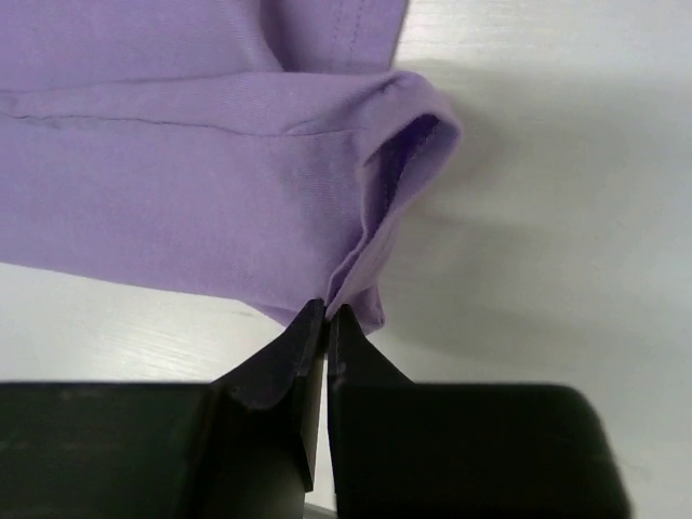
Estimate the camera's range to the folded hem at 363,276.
It's roughly 17.1 centimetres from the lens.
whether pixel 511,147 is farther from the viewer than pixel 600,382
Nope
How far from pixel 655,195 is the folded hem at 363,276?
Estimated: 10.5 centimetres.
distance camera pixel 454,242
Approximately 16.6 centimetres.
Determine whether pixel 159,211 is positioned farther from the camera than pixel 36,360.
Nope
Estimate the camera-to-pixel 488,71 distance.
Roughly 13.4 centimetres.
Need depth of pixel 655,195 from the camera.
It's about 13.9 centimetres away.
